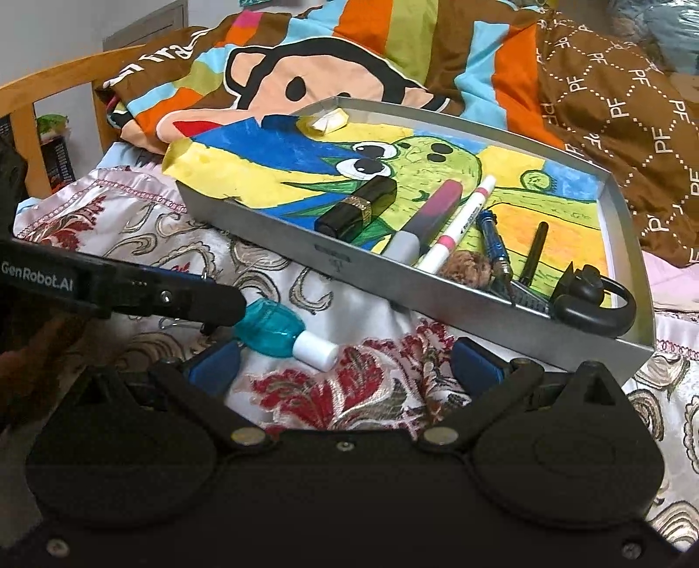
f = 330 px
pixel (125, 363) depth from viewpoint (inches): 5.8
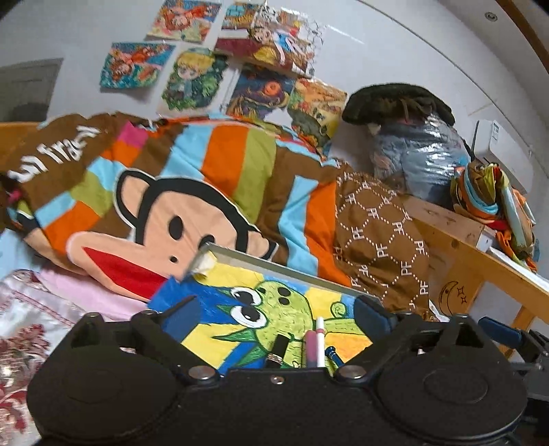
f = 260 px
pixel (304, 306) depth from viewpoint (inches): 17.4
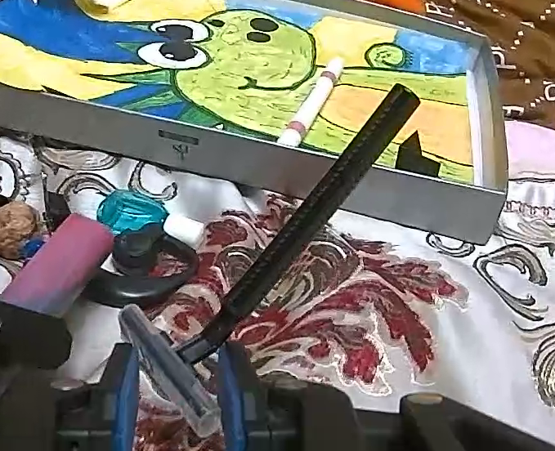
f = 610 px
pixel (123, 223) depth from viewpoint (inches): 12.0
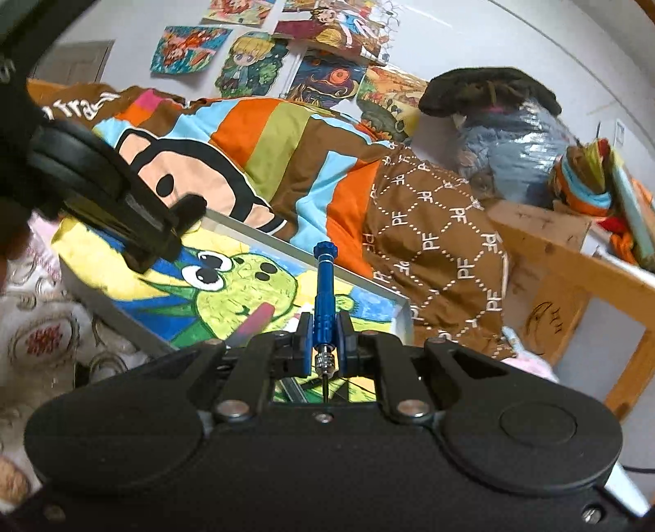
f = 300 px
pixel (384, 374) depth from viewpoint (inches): 2.9
